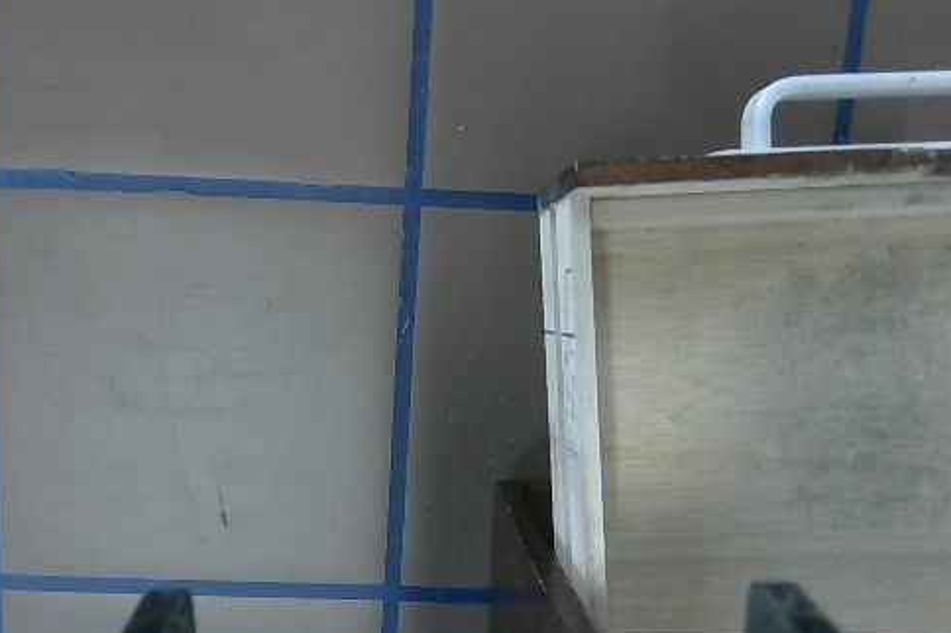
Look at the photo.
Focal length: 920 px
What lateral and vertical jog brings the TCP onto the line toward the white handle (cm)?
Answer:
19.7 right, 10.8 up
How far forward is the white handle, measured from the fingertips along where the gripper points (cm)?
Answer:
24.9
